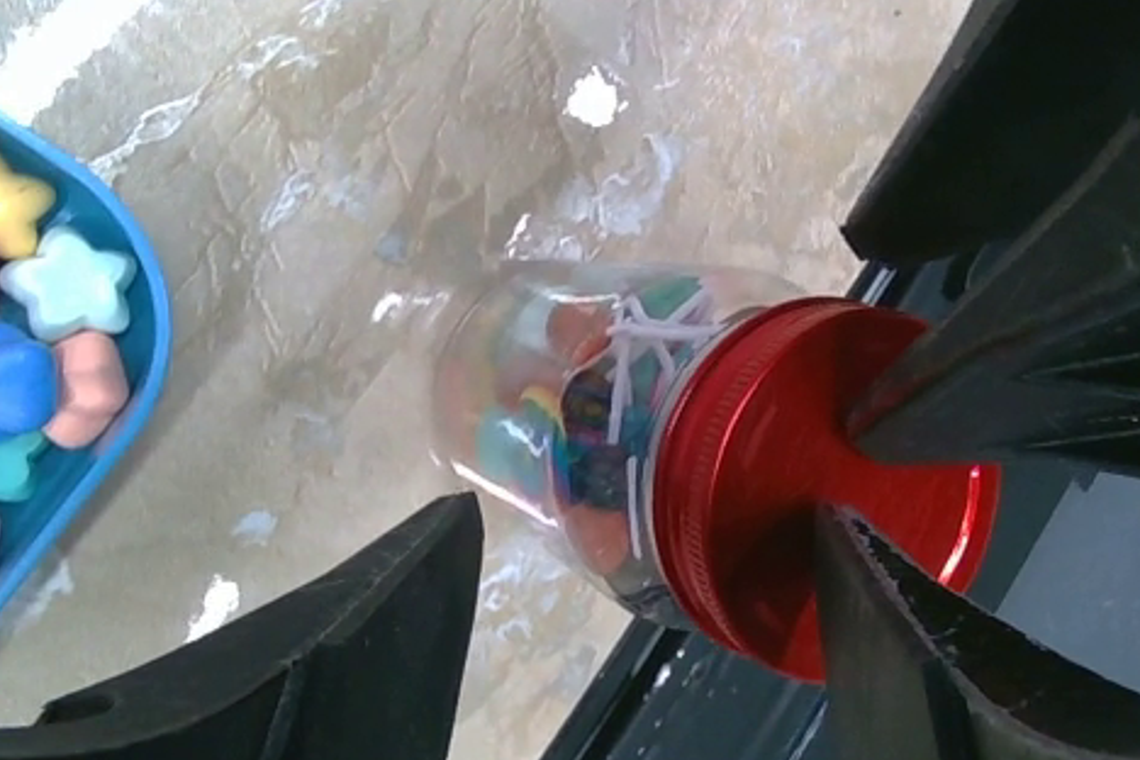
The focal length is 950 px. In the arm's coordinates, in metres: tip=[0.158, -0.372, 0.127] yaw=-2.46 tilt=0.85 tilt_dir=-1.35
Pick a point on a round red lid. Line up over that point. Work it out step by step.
Round red lid: at (758, 449)
Spot straight below the gripper: (624, 512)
Gap right in the image ≈ 0.014 m
Gap up in the image ≈ 0.012 m
Image right, in the arm's axes = (cos(yaw), sin(yaw)) = (cos(-2.46), sin(-2.46)) = (-0.777, -0.630)
Image up, in the arm's axes = (-sin(yaw), cos(yaw)) = (0.630, -0.777)
Move = gap right · image right + gap up · image up = 0.014 · (-0.777, -0.630) + 0.012 · (0.630, -0.777) = (-0.003, -0.018) m
Goal = tip + move = (0.158, -0.372) + (-0.003, -0.018) = (0.155, -0.390) m
Distance to move = √((-0.003)² + (-0.018)²) = 0.018 m
Lined up to begin with (within 0.02 m)? 0.018 < 0.02, so yes
